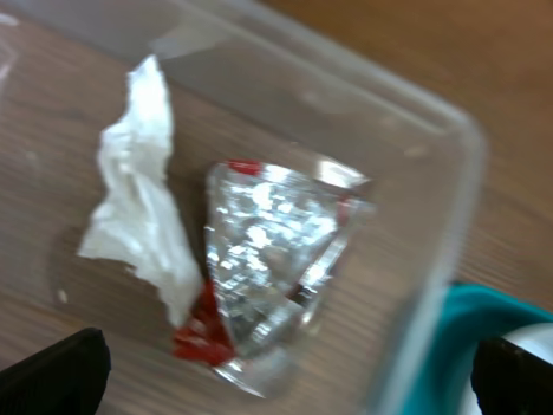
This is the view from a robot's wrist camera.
> Is your hand currently to the left of the teal tray at x=483, y=313? (yes/no)
yes
> The white napkin at x=134, y=235 is the target. Which way does the teal tray at x=483, y=313 have to move in the image to reach it, right or left?
left
> With respect to the picture, does the white napkin at x=134, y=235 head down or up to reach the teal tray at x=483, y=313?
down
